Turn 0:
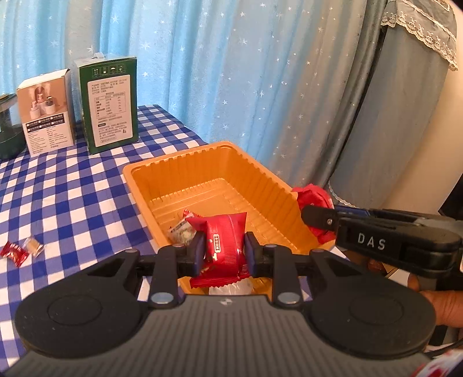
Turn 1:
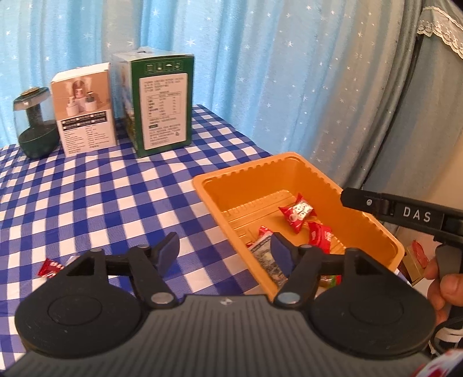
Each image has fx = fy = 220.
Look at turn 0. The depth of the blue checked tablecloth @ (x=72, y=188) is 0.326 m.
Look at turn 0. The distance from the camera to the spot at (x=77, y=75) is 0.307 m.
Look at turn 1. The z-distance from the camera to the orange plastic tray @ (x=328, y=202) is 0.328 m.
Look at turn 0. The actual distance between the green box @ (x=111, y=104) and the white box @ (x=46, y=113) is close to 0.178 m.
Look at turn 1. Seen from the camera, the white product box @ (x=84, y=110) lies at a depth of 0.364 m.
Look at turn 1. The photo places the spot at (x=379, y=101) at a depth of 0.812 m.
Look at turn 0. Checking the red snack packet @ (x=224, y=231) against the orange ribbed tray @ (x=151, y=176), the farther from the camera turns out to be the orange ribbed tray.
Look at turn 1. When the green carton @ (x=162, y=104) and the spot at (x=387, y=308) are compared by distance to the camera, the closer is the spot at (x=387, y=308).
